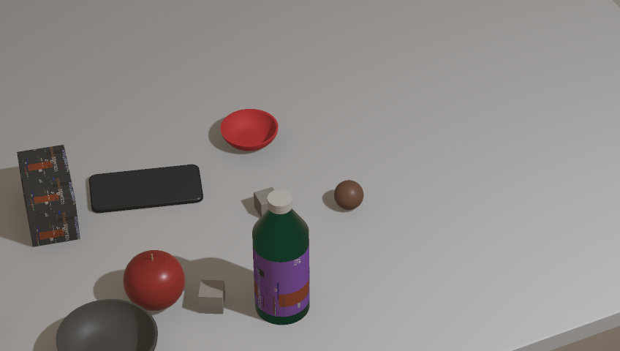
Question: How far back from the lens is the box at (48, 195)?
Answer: ~7.7 ft

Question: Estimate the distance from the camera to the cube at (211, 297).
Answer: ~7.5 ft

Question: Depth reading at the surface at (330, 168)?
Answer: ~8.2 ft

